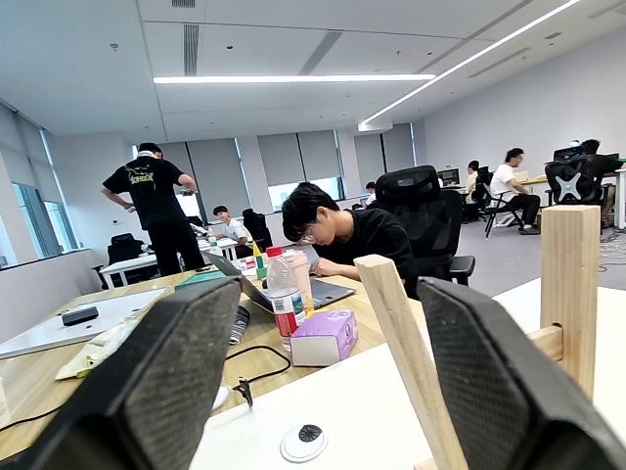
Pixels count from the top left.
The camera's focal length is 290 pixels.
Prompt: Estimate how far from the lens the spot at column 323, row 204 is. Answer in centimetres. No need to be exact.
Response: 104 cm

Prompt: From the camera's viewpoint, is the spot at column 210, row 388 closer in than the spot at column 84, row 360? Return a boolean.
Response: true

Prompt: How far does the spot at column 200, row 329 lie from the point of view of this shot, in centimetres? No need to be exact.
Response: 7 cm

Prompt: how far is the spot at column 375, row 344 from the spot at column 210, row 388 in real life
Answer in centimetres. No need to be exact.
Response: 48 cm

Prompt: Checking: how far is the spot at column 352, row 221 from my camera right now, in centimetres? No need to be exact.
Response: 113 cm

